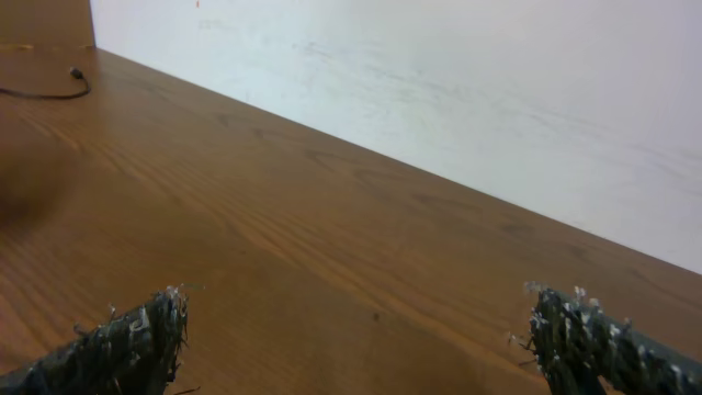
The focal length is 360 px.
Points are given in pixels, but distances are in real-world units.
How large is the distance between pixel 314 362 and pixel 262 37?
1.990 ft

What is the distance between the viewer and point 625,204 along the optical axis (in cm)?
51.7

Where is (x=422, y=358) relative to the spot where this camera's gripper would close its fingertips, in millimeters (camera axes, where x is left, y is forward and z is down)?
(-63, 200, 100)

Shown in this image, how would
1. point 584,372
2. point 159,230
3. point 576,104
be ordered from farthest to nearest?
point 576,104 > point 159,230 > point 584,372

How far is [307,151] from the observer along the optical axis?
0.601 meters

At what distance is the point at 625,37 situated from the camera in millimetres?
449

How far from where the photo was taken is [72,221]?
0.349m

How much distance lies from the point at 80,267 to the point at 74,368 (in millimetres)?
302

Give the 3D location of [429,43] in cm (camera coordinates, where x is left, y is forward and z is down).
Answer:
(-12.7, 55.2, -23.7)

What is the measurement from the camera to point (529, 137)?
0.541 m

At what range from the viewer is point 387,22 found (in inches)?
22.37

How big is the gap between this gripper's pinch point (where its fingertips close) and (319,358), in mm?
204

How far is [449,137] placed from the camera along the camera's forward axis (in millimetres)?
594

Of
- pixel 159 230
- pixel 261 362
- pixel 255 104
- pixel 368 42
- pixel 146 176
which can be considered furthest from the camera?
pixel 255 104

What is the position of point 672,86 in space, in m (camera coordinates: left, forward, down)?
(-0.412, 0.447, -0.139)

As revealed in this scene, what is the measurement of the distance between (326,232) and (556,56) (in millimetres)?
398

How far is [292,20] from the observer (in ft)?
2.090

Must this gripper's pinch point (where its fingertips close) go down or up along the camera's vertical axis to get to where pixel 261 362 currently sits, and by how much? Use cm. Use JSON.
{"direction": "down", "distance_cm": 8.9}

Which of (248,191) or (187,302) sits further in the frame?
(248,191)

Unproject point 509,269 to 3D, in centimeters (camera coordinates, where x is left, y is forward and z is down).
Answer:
(-19.5, 42.7, 8.9)

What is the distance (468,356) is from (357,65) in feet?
1.597

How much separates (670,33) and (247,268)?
56.5cm

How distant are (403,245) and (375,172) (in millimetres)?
183

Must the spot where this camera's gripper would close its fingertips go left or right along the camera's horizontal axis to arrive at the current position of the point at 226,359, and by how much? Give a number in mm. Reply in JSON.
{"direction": "left", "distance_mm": 89}

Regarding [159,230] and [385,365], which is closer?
[385,365]

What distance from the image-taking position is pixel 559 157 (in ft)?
1.747
